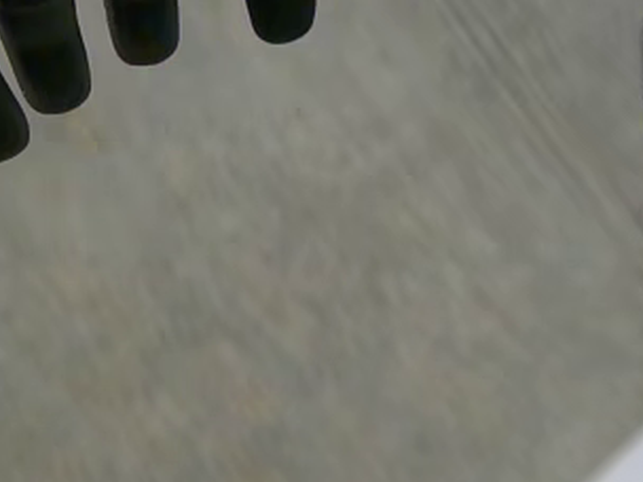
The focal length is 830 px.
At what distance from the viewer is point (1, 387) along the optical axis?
1.570ft

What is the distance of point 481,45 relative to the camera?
57.4 cm

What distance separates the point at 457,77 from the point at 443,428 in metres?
0.232

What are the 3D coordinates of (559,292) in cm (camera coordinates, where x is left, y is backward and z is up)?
(-16.2, -57.0, -3.6)

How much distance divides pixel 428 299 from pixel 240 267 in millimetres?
126

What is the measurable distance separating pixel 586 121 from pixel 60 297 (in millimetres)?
369

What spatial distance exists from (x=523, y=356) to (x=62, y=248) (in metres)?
0.307

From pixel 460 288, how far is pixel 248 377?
6.00 inches

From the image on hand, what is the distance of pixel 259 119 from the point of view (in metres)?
0.532

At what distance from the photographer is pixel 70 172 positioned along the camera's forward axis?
0.502 metres

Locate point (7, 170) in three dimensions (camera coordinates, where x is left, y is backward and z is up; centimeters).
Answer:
(18.5, -49.3, 4.1)

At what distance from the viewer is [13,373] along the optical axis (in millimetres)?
481

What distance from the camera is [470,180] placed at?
1.845ft

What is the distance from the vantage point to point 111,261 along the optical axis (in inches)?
19.74

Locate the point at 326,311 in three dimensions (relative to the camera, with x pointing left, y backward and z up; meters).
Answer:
(-0.003, -0.530, -0.046)

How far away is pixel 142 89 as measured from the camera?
0.517 metres

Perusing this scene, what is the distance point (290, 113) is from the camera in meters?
0.538

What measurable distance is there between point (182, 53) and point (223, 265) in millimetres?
131
